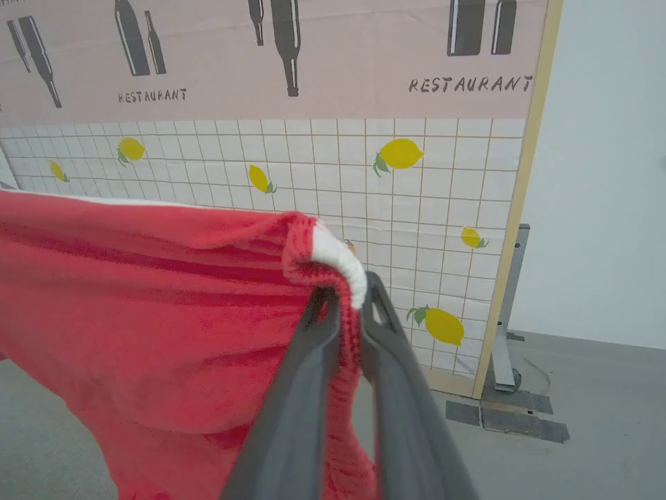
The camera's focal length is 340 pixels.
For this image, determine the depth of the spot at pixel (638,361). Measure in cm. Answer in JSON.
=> {"result_cm": 76.6}
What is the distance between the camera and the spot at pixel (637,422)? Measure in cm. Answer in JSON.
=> {"result_cm": 67.2}
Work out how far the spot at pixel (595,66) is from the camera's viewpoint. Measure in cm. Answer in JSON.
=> {"result_cm": 56.4}
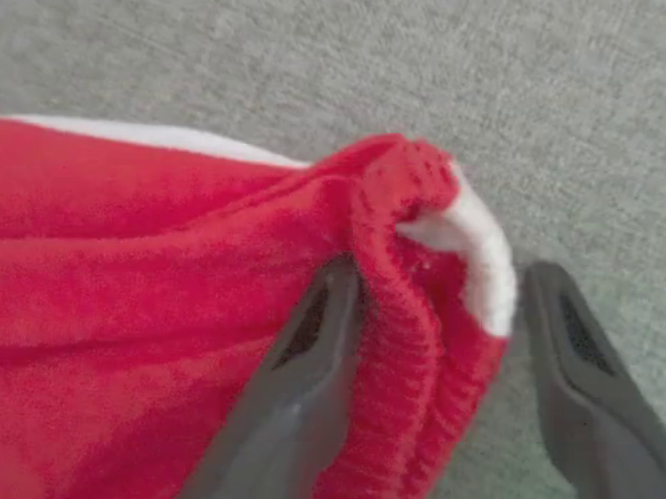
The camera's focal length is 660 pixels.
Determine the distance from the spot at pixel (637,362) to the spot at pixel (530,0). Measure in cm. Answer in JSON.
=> {"result_cm": 6.1}
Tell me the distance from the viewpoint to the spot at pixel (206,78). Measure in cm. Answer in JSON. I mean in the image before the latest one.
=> {"result_cm": 62.3}
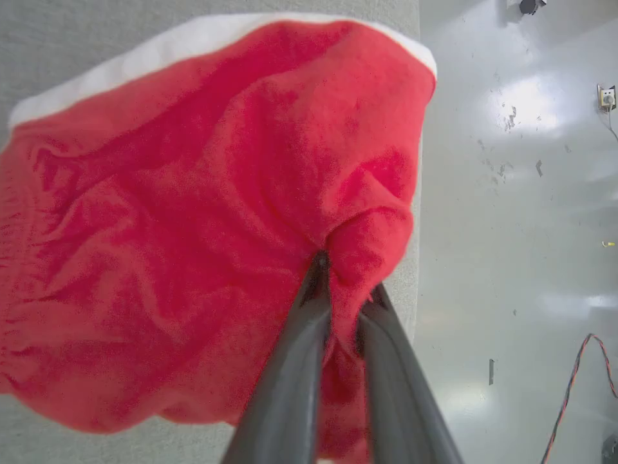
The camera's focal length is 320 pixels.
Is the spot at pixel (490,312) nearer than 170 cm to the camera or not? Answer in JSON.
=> {"result": true}
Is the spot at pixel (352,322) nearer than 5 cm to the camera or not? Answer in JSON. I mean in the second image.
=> {"result": false}
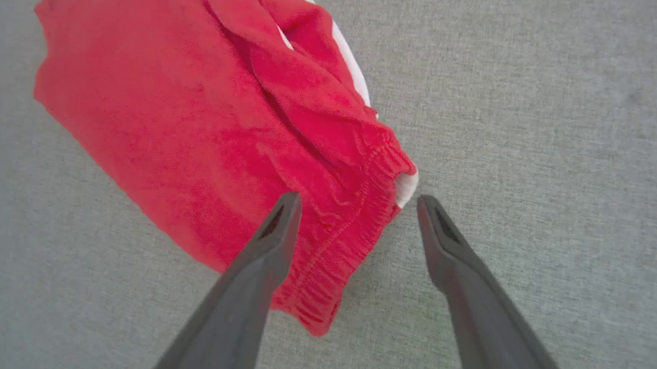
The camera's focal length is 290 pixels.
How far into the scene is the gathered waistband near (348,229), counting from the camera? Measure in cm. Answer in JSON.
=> {"result_cm": 12.4}
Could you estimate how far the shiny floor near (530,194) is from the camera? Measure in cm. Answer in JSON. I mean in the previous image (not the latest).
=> {"result_cm": 109.9}
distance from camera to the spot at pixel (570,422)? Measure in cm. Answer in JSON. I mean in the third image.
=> {"result_cm": 116.5}
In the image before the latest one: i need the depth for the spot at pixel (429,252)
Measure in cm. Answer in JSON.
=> {"result_cm": 81.6}
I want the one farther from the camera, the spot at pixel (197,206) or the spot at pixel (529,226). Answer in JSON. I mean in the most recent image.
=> {"result": "spot at pixel (197,206)"}
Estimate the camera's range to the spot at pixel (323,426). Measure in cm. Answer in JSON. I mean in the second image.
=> {"result_cm": 8.5}
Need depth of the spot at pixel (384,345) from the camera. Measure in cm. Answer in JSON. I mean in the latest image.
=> {"result_cm": 13.7}
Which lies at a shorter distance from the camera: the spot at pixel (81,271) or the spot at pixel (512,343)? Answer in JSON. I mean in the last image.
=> {"result": "spot at pixel (512,343)"}
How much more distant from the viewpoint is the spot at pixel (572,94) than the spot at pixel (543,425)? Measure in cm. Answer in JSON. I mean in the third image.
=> {"result_cm": 27.9}
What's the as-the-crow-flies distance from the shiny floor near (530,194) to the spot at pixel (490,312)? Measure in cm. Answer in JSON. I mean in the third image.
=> {"result_cm": 48.9}
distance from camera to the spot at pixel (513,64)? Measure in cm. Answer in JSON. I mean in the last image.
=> {"result_cm": 13.8}
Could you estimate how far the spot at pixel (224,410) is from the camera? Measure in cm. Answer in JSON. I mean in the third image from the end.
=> {"result_cm": 10.4}
